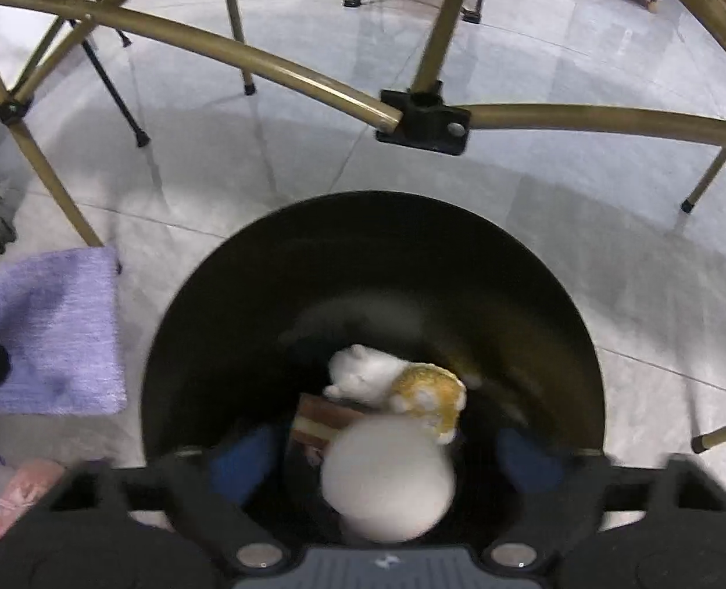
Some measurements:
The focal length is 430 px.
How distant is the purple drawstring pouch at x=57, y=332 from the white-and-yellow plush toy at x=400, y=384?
9.3in
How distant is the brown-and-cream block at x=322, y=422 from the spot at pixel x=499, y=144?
20.9in
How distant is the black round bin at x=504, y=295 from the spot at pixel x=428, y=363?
5.6in
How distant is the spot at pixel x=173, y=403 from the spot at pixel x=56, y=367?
2.9in
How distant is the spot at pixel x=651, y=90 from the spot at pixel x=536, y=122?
36.8in
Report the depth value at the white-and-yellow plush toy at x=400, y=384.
12.3in
